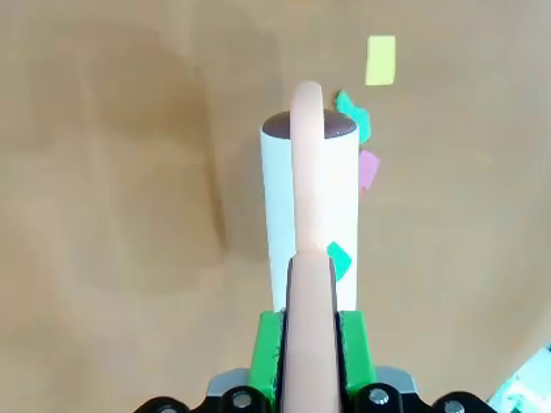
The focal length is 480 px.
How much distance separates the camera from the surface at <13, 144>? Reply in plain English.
The z-distance from the camera to the surface at <13, 144> is 18.6 cm.

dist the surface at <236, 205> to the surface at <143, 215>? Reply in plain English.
The estimated distance from the surface at <143, 215> to the surface at <236, 205> is 5.3 cm.

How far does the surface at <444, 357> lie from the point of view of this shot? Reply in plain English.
Relative to the camera, the surface at <444, 357> sits at a depth of 44.8 cm.

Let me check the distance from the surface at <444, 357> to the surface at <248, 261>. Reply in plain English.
The estimated distance from the surface at <248, 261> to the surface at <444, 357> is 28.3 cm.

